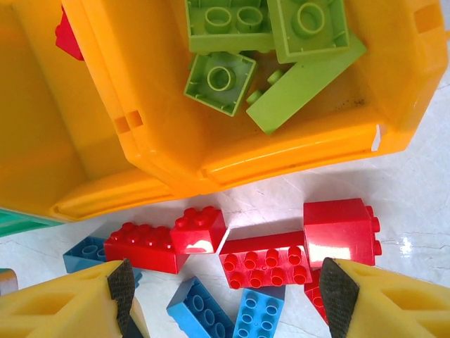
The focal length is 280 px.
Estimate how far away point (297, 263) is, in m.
0.190
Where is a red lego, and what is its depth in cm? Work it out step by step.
Position in the image: (339, 228)
Opposite edges: (305, 236), (379, 230)
Span in the image = sqrt((379 - 305)**2 + (236 - 230)**2) = 74 px
True span ~ 4.3 cm
Distance = focal length * true span / span in the image = 280 * 4.3 / 74 = 16.3 cm
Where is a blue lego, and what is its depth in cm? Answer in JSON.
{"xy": [199, 316], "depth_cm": 22.5}
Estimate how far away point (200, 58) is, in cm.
15.0
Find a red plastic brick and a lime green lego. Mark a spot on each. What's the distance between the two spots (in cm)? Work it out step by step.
Red plastic brick: at (266, 260), depth ~ 19.5 cm
Lime green lego: at (310, 29), depth ~ 12.4 cm
Offset in the image plane ~ 12.8 cm
Depth offset = 19.5 - 12.4 = 7.1 cm
Distance = sqrt(offset in the image plane**2 + depth offset**2) = sqrt(12.8**2 + 7.1**2) = 14.6 cm
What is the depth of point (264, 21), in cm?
13.8
